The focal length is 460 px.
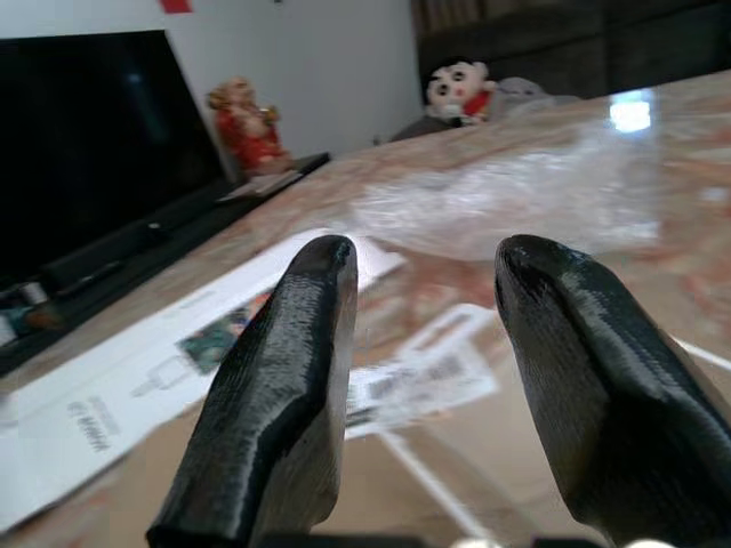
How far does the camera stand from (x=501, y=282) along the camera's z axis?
3.73 inches

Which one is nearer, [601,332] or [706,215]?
[601,332]

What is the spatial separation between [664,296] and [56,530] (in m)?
0.324

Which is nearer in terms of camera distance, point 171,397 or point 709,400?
point 709,400

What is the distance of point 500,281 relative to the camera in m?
0.094

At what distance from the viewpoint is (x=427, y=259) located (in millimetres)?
368

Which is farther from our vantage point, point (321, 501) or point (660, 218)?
point (660, 218)

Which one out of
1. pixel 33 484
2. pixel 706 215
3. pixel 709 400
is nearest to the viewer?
pixel 709 400

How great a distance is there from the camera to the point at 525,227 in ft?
1.125

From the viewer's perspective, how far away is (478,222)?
0.354 meters

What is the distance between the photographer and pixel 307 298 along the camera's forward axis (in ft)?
0.219

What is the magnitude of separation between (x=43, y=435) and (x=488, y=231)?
308 mm

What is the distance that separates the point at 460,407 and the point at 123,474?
0.565 ft

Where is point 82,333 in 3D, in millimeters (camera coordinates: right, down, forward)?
(-285, 67, 469)

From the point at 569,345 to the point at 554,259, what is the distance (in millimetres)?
16

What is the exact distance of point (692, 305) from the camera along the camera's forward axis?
23.2 cm

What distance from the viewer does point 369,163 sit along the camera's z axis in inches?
30.82

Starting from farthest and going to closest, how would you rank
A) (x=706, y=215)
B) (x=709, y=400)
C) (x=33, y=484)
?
(x=706, y=215)
(x=33, y=484)
(x=709, y=400)

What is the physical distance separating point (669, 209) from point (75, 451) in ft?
1.327

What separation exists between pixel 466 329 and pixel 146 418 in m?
0.188

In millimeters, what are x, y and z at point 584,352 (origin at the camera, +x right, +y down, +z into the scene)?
(29, 11, 61)

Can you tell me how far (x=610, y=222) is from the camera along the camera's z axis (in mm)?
329

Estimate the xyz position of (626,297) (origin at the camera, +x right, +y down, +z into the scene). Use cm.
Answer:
(3.8, 0.4, 6.6)
